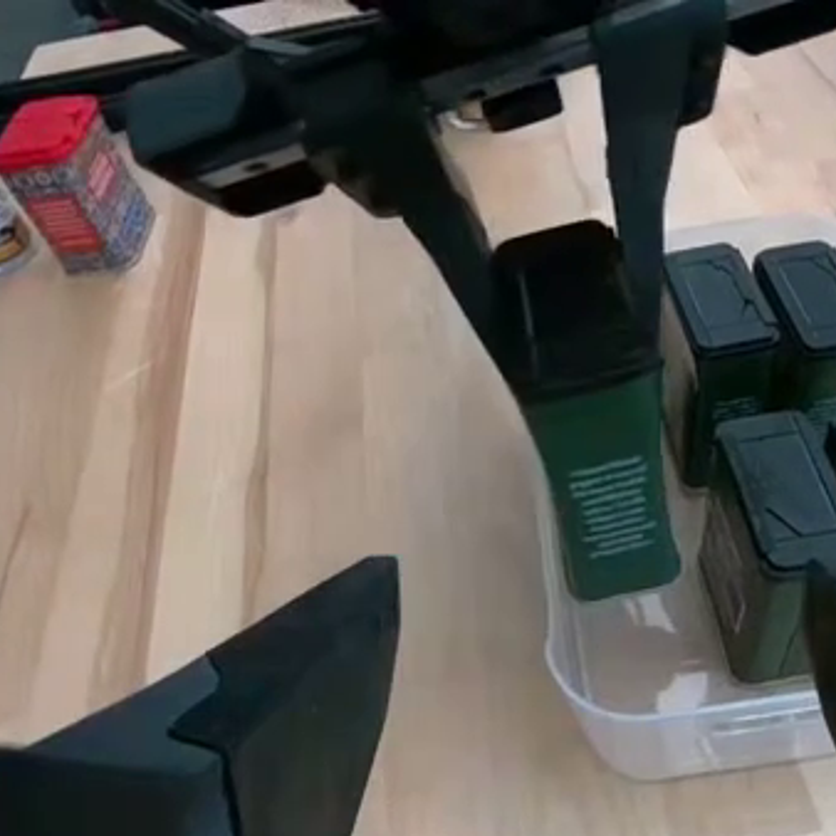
How far are you from the black box at (x=587, y=406)? Measure from the fingertips.
~6.3 cm
